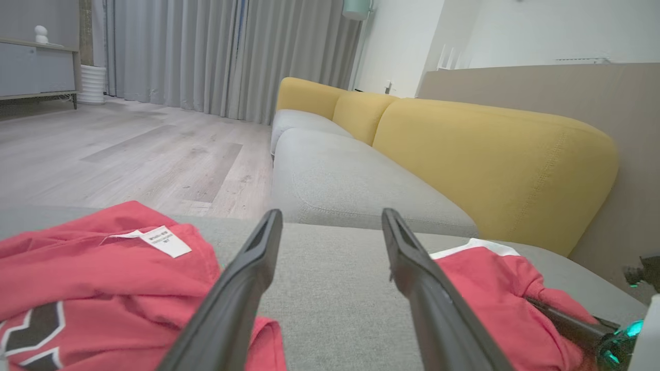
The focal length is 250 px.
<question>Looking at this photo, is the spot at column 409, row 152 farther from the camera than the spot at column 135, row 145?
1: Yes
2: No</question>
<answer>2: No</answer>
<question>Give me the range from the camera to the spot at column 127, row 237.
1: 0.39 meters
2: 0.78 meters
3: 0.20 meters</question>
<answer>3: 0.20 meters</answer>
<question>Say whether the spot at column 131, row 148 sits closer to the lens than the spot at column 61, row 157 does.
1: No
2: Yes</question>
<answer>1: No</answer>
<question>please estimate depth for the spot at column 55, row 229
1: 0.23 meters
2: 0.11 meters</question>
<answer>1: 0.23 meters</answer>
<question>How far apart, point to point, are the spot at column 131, row 148 and the spot at column 61, row 157?
1: 2.28 meters
2: 0.37 meters
3: 0.67 meters
4: 1.24 meters</question>
<answer>2: 0.37 meters</answer>
<question>Depth estimate for the spot at column 407, row 37, please.
1: 1.02 meters
2: 0.51 meters
3: 4.04 meters
4: 2.03 meters</question>
<answer>4: 2.03 meters</answer>
